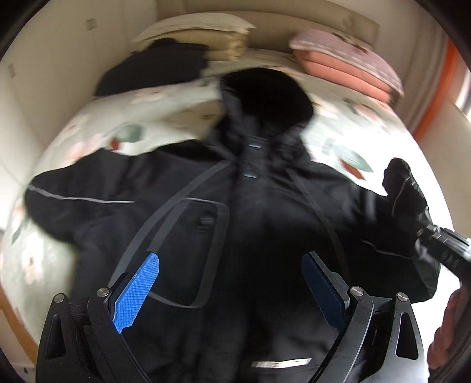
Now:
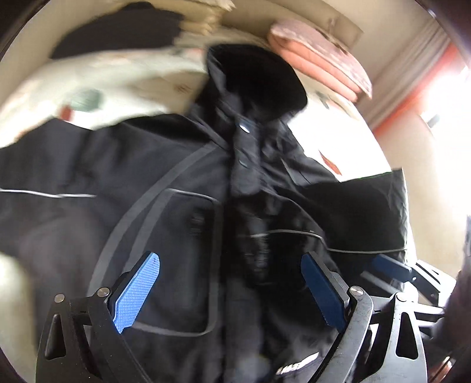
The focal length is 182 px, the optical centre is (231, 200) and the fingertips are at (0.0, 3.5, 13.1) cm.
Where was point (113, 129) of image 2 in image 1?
[149, 154]
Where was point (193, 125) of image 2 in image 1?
[209, 148]
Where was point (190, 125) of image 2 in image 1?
[206, 148]
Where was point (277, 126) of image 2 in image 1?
[282, 139]
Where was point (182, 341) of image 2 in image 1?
[176, 312]
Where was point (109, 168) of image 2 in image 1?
[144, 183]
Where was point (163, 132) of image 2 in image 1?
[185, 155]
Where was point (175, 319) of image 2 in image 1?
[175, 293]
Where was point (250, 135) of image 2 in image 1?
[259, 150]
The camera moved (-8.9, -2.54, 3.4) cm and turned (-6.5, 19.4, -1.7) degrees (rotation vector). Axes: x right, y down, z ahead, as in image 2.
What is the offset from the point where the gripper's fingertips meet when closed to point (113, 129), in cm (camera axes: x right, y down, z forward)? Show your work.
In image 1: (149, 154)
Lens distortion: too large to triangulate
Depth by eye ≈ 21.8 cm
Right of the camera ≈ -18.0 cm
Down from the camera ≈ -10.9 cm
Offset = (right, down, depth) - fingertips = (-18.0, -10.9, 21.8) - (0.0, 3.5, 13.1) = (-18.0, -14.4, 8.7) cm
Between the fingers? no
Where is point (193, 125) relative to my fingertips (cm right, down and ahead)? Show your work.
In image 1: (209, 148)
Lens distortion: small
With the camera's turn undone = (209, 148) rotated by (6.5, -19.4, 1.7) degrees = (141, 116)
Parallax in x = 141 - 193 = -52 px
Pixels from centre = 141 - 231 = -90 px
Depth = (focal length · move right - pixels from centre · move ahead) / parallax = (182 · (-8.9) - (-90) · 3.4) / (-52) = (-1619.8 - (-306)) / (-52) = -1313.8 / (-52) = 25.3 cm
Right of the camera ≈ -5.7 cm
Down from the camera ≈ -11.2 cm
Offset = (right, down, depth) - fingertips = (-5.7, -11.2, 25.3) - (0.0, 3.5, 13.1) = (-5.7, -14.7, 12.2) cm
Between the fingers? no
